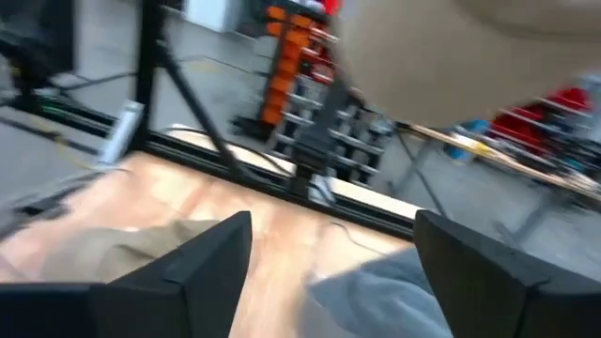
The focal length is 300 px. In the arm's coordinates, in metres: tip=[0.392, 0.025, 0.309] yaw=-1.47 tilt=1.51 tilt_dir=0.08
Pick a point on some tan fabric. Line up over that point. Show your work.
Tan fabric: pixel (103, 253)
Where the gripper would land: below the image
Error right in the image ≈ -0.211 m
Error up in the image ≈ 0.240 m
Image right, in the arm's axes = (cos(yaw), sin(yaw)) = (cos(-1.47), sin(-1.47)) = (0.101, -0.995)
Image up, in the arm's axes = (-sin(yaw), cos(yaw)) = (0.995, 0.101)
Move = error right × image right + error up × image up = -0.211 × (0.101, -0.995) + 0.240 × (0.995, 0.101) = (0.217, 0.234) m
New position = tip + move = (0.392, 0.025) + (0.217, 0.234) = (0.609, 0.259) m
Distance to move = √(0.217² + 0.234²) = 0.319 m
Already lined up (within 0.02 m)? 0.319 ≥ 0.02, so no
